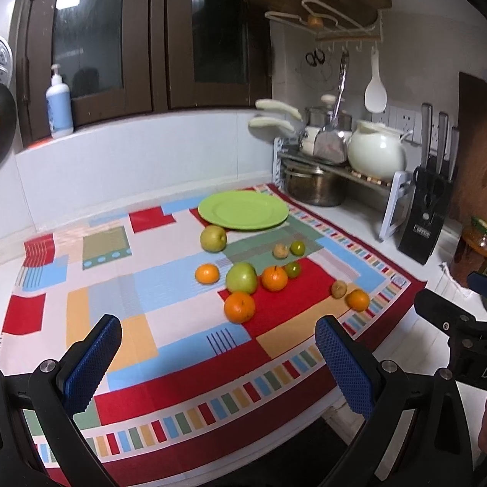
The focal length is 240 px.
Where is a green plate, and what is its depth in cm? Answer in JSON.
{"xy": [236, 210], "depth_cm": 58.5}
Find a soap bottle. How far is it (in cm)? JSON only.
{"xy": [58, 94], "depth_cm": 34.6}
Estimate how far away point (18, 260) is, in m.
0.429
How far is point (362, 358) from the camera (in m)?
0.068
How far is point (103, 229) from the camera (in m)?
0.527
